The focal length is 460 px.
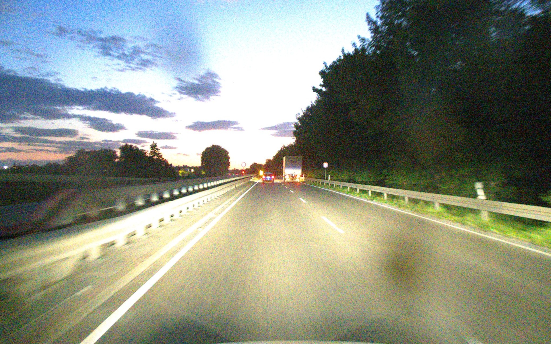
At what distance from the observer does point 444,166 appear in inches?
881

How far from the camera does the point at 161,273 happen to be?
709cm

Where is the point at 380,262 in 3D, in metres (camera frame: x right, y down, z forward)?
(1.78, 1.58, 8.25)

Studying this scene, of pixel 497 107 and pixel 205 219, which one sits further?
pixel 497 107

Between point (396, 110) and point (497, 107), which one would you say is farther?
point (396, 110)

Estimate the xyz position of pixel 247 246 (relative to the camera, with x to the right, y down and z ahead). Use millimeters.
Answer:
(-687, 1551, 9773)

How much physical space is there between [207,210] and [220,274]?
10779mm

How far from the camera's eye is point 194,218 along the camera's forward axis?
1420cm

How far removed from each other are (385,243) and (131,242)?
543 centimetres

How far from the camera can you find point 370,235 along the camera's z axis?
38.5 ft

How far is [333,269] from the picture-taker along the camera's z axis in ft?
24.9

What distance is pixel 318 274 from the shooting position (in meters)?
7.09

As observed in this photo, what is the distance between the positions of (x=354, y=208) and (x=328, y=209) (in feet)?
5.15

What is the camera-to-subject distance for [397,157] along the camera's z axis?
109ft

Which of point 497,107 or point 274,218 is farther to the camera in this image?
point 497,107

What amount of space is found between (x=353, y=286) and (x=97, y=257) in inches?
154

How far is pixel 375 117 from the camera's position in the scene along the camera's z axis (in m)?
28.7

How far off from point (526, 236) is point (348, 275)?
619 cm

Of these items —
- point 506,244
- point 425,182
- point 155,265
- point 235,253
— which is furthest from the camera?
point 425,182

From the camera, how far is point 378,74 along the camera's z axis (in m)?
27.3

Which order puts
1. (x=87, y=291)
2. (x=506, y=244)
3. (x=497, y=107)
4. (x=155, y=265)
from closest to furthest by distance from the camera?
(x=87, y=291) → (x=155, y=265) → (x=506, y=244) → (x=497, y=107)

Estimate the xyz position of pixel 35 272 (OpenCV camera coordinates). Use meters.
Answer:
(-2.42, 0.97, 4.57)

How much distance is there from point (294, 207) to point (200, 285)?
570 inches
